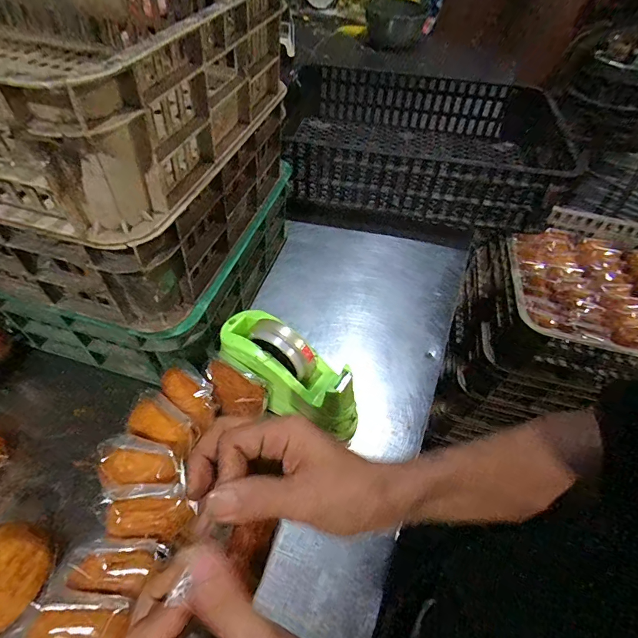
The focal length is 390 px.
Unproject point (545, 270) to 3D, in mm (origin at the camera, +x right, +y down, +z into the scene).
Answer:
(513, -110, 885)

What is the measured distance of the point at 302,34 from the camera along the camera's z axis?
67.43 inches

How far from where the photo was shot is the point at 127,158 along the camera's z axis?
1.020ft

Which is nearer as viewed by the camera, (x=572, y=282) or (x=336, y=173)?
(x=336, y=173)

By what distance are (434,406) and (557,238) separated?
1.681ft

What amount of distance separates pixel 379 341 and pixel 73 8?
69.6 centimetres

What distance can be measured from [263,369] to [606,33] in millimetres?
1407

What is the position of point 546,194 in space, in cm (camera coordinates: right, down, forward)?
(42.2, -23.1, 72.4)

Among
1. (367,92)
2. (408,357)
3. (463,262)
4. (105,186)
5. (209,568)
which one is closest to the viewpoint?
(209,568)

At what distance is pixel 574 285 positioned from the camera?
863 millimetres

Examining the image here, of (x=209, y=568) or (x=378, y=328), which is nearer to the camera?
(x=209, y=568)

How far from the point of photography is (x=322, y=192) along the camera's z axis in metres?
0.830

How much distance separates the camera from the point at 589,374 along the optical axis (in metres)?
0.760

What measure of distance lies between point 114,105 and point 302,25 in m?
1.810

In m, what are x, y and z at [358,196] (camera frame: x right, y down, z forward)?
(0.084, -0.258, 0.824)

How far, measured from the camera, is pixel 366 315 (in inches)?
26.24

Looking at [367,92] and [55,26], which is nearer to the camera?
[55,26]

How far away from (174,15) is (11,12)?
0.956 feet

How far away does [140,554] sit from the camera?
1.185 feet

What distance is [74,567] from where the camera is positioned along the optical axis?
1.120 feet

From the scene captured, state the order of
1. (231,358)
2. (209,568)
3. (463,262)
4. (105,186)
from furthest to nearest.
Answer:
(463,262) > (231,358) > (105,186) > (209,568)

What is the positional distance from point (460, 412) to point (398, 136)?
2.474ft

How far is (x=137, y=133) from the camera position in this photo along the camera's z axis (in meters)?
0.304
